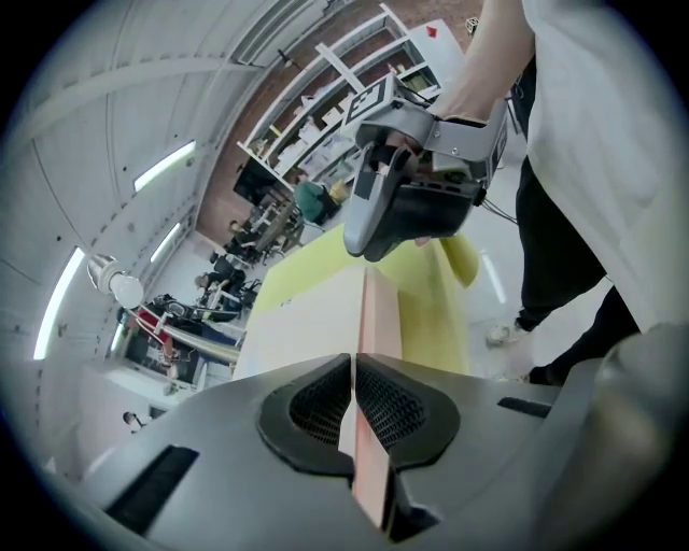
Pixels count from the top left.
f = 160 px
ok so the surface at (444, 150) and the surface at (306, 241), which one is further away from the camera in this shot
the surface at (306, 241)
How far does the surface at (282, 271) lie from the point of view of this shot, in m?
0.51 meters
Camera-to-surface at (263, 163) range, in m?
2.43 meters
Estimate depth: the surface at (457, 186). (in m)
0.12 meters
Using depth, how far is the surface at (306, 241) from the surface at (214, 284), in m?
1.92 meters
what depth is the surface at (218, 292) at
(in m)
2.46 meters
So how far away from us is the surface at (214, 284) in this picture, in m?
2.52 meters
